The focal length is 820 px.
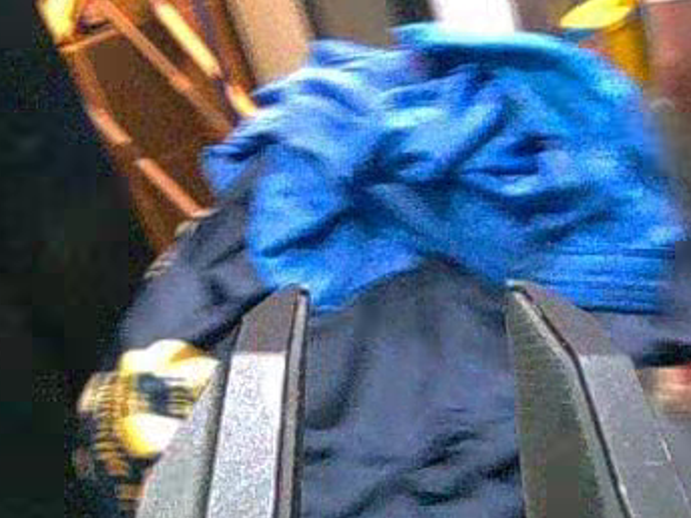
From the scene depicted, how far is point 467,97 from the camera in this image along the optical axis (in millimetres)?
443

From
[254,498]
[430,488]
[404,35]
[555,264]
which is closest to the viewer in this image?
[254,498]

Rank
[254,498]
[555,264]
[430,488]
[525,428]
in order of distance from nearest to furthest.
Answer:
[254,498] → [525,428] → [430,488] → [555,264]

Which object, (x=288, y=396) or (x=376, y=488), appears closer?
(x=288, y=396)

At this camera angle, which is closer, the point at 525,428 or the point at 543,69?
the point at 525,428

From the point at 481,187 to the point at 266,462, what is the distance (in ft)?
1.14

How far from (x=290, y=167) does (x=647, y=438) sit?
0.40 m

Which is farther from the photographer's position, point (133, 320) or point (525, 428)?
point (133, 320)

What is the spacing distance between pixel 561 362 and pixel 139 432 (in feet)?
1.07

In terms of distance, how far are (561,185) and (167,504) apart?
13.89 inches

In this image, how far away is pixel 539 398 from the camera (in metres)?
0.10

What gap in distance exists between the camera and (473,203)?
412 mm

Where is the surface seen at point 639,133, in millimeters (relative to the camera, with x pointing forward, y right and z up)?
(417, 151, 65)

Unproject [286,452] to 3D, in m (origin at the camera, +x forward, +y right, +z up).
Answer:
(0.076, -0.005, -0.018)

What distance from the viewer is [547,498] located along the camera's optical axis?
0.09 meters

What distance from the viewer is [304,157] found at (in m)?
0.47

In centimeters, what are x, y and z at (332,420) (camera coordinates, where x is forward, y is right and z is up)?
(37.2, -0.6, -7.2)

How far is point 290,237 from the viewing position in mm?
446

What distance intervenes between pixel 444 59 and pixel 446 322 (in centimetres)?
16.2

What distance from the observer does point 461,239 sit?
16.29 inches

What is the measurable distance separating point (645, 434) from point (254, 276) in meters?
0.38

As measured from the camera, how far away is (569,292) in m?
0.39

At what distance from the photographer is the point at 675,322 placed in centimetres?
37.7
